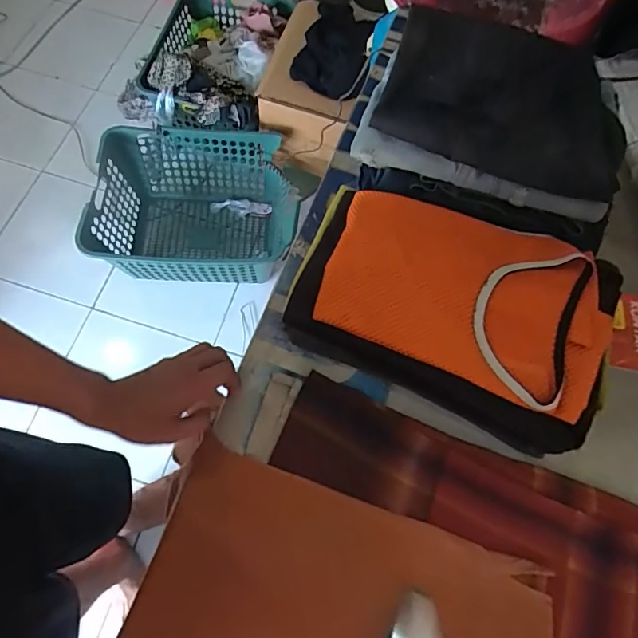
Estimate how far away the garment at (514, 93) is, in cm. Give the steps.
Endpoints: (390, 68), (625, 144)
Physical size ≈ 28.4 cm
Apparent size = sqrt((625 - 390)^2 + (144 - 68)^2) = 247 px
Focal length ≈ 470 px
Distance from the camera = focal length * physical size / apparent size = 470 * 28.4 / 247 = 54.0 cm
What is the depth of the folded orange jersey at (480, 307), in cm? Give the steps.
Endpoints: (335, 245), (608, 351)
Physical size ≈ 32.6 cm
Apparent size = sqrt((608 - 335)^2 + (351 - 245)^2) = 293 px
Distance from the camera = focal length * physical size / apparent size = 470 * 32.6 / 293 = 52.3 cm
